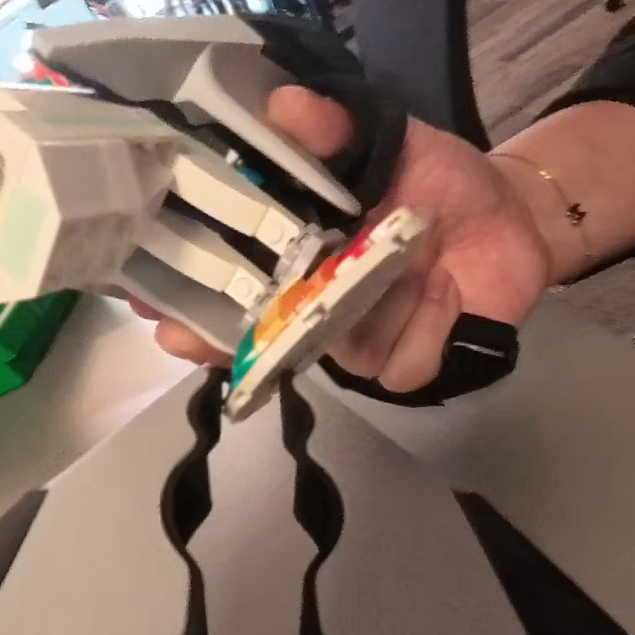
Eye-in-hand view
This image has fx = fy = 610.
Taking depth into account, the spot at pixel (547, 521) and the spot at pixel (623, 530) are 2cm apart.
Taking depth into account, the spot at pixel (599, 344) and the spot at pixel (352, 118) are 12cm apart.
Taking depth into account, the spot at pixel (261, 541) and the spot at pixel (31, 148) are 17cm apart.
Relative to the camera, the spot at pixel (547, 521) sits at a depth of 18cm.
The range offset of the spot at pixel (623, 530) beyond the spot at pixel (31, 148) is 7cm.
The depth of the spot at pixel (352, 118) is 18cm.
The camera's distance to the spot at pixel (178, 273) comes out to 17cm.
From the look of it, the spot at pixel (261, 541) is 23cm from the camera.
